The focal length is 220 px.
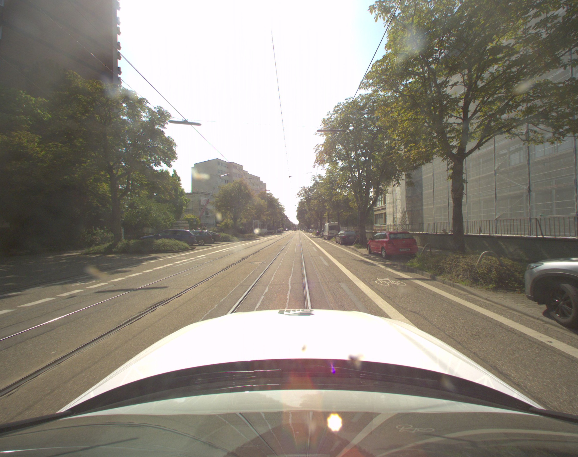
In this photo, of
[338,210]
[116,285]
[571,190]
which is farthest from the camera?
[338,210]

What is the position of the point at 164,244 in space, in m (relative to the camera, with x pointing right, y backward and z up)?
(-8.91, -15.04, -1.20)

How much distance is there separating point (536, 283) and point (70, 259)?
18447 millimetres

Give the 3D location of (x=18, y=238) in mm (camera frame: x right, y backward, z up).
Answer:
(-17535, -13808, -724)

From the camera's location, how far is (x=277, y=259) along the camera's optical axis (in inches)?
431

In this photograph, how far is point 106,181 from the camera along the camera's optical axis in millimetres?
14979

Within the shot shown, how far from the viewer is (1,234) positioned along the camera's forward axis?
594 inches

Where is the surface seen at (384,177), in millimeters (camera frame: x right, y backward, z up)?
(6418, -15224, 3478)

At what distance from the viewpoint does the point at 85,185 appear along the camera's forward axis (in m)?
13.9

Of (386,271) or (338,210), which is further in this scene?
(338,210)

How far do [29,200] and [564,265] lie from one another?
22392 millimetres

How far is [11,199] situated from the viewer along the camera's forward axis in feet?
40.7

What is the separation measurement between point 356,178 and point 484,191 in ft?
42.9

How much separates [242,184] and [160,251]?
25590 millimetres

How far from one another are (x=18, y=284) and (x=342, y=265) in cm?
1074

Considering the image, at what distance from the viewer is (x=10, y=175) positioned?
12952 mm

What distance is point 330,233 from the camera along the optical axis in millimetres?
30558

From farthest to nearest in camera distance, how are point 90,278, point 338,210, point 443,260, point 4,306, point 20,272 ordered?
point 338,210 → point 20,272 → point 90,278 → point 443,260 → point 4,306

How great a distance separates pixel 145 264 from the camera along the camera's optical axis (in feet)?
34.3

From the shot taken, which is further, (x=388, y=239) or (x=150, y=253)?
(x=150, y=253)

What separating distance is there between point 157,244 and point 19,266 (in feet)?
19.5

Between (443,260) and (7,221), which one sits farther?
(7,221)

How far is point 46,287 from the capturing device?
6.25 m
